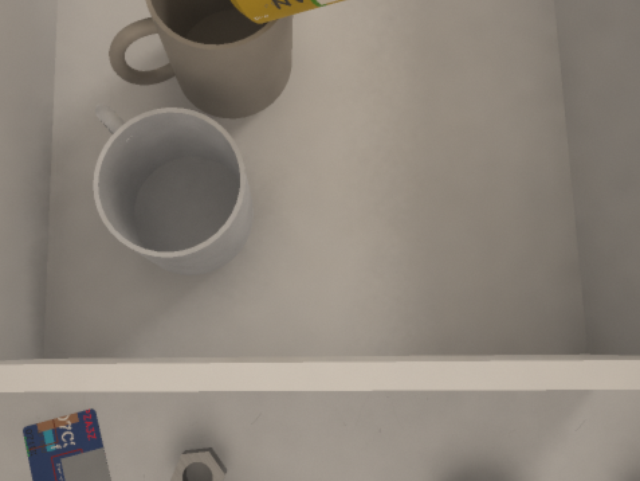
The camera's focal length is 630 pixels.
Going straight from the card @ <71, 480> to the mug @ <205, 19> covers 35.0 centimeters.
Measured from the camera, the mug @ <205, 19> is 47.0 centimeters away.
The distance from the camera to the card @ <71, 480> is 41.5 centimeters.
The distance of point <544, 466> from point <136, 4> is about 44.3 centimeters.
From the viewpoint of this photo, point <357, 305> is 44.4 centimeters away.
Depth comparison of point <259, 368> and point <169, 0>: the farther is point <169, 0>.
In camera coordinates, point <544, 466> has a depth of 43.6 centimeters.
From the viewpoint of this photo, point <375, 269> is 44.9 centimeters away.
